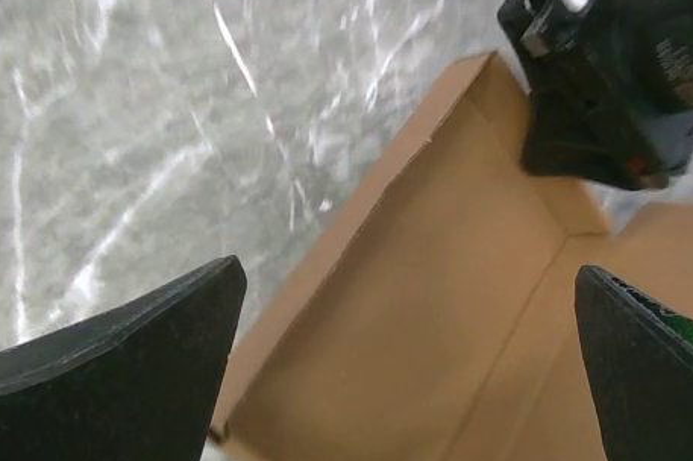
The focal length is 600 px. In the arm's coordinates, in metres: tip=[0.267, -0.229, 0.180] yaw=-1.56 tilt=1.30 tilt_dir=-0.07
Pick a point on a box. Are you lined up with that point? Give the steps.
Box: pixel (407, 393)
Where the gripper would land if it went straight down: (335, 352)
Error right in the picture ≈ 0.040 m
Error up in the picture ≈ -0.012 m
Picture right, in the arm's axes = (cos(yaw), sin(yaw)) = (cos(-1.56), sin(-1.56)) = (0.011, -1.000)
Picture up, in the arm's axes = (-sin(yaw), cos(yaw)) = (1.000, 0.011)
Move = error right · picture right + error up · picture up = 0.040 · (0.011, -1.000) + (-0.012) · (1.000, 0.011) = (-0.012, -0.040) m
Target = tip + move = (0.267, -0.229) + (-0.012, -0.040) = (0.255, -0.269) m
Length of the move = √((-0.012)² + (-0.040)²) = 0.042 m
Lined up (within 0.02 m)? 0.042 ≥ 0.02, so no
